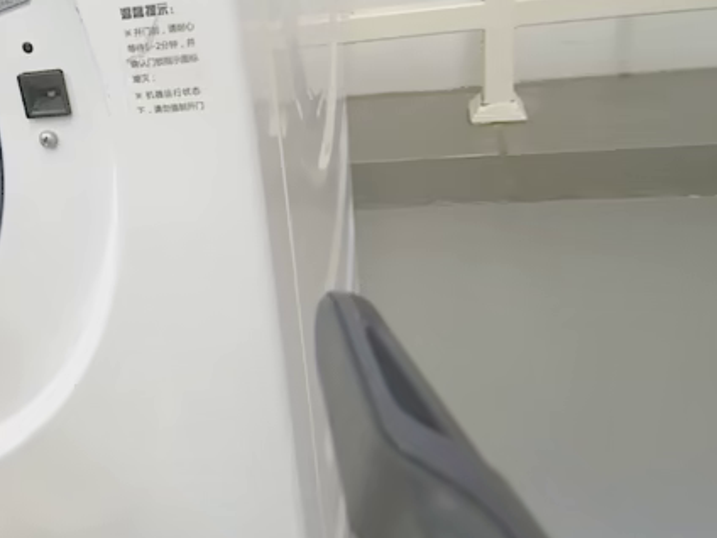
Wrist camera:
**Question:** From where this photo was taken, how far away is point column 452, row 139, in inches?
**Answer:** 49.0 inches

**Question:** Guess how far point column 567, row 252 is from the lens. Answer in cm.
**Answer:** 111.2 centimetres

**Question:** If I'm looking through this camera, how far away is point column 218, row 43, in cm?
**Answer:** 32.0 centimetres

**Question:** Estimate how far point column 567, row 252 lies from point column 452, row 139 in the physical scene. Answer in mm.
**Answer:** 242 millimetres

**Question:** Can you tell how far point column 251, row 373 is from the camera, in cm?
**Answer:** 40.3 centimetres

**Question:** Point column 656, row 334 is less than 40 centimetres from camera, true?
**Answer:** no

